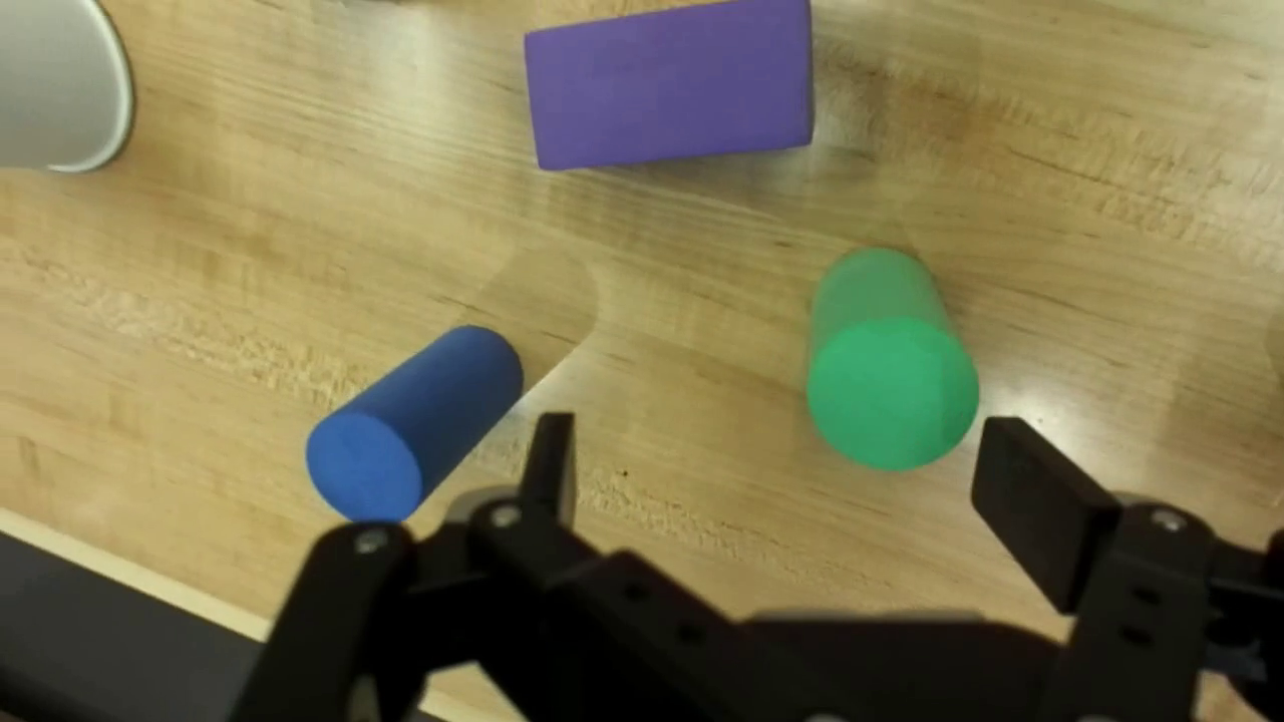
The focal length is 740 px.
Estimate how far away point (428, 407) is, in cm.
22.7
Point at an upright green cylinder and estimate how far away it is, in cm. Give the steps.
Pixel: (893, 393)
Edge pixels: (806, 399), (950, 328)
Size in pixels = √((950 − 806)² + (399 − 328)²) = 161 px
Actual size ≈ 3.6 cm
Depth = focal length × actual size / size in pixels = 740 × 3.6 / 161 = 16.5 cm
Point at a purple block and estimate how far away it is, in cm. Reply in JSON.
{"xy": [670, 85], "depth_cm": 19.3}
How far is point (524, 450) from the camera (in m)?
0.297
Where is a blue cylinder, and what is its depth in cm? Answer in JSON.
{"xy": [400, 425], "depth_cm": 21.5}
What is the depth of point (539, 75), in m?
0.201
